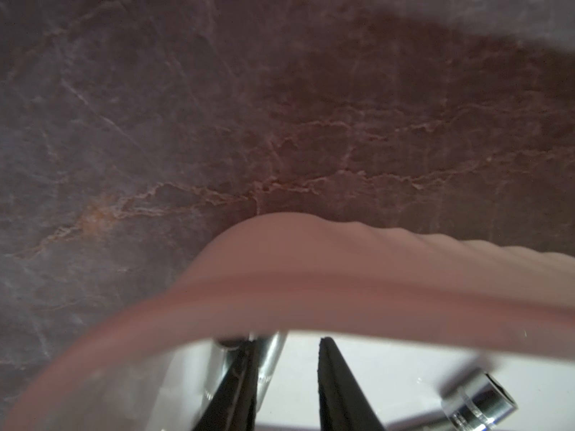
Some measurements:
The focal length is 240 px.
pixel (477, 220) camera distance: 95 millimeters
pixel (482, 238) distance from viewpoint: 97 millimeters
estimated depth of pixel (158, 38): 76 millimeters
